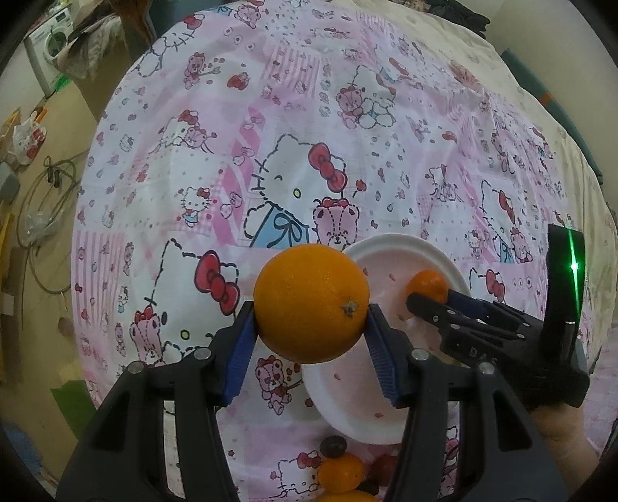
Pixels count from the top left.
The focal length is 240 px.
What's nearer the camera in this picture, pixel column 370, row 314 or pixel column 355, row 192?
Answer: pixel column 370, row 314
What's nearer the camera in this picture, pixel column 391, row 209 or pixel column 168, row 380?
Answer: pixel column 168, row 380
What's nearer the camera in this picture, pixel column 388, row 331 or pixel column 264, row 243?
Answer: pixel column 388, row 331
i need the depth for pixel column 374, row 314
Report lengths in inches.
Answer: 4.1
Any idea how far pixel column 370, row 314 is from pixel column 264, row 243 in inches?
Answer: 4.5
